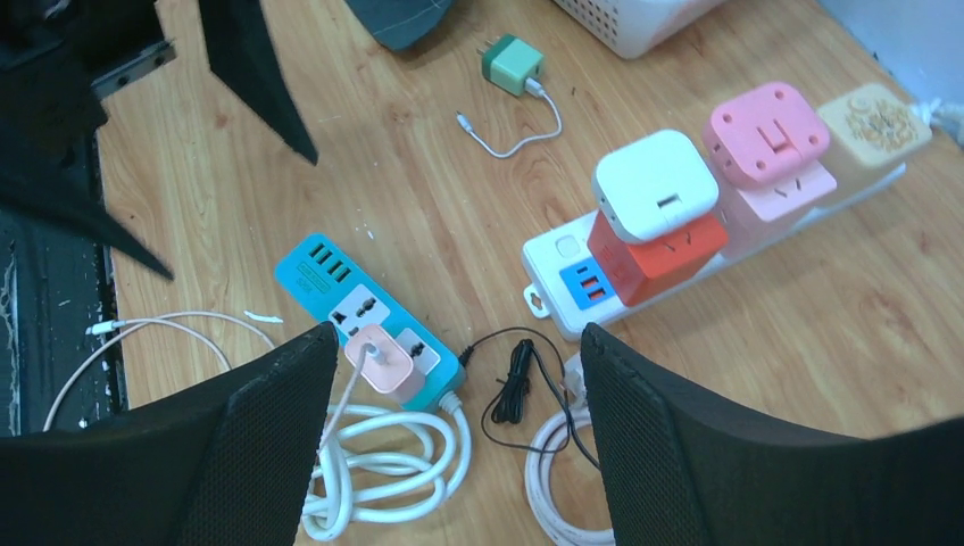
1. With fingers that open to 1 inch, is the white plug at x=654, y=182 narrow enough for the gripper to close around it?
no
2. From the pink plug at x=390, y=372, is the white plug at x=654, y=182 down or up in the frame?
up
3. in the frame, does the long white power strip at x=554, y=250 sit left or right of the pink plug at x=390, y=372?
right
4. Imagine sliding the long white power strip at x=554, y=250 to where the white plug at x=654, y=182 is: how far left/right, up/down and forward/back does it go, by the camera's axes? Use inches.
right by 1.9, up by 1.5, back by 2.9
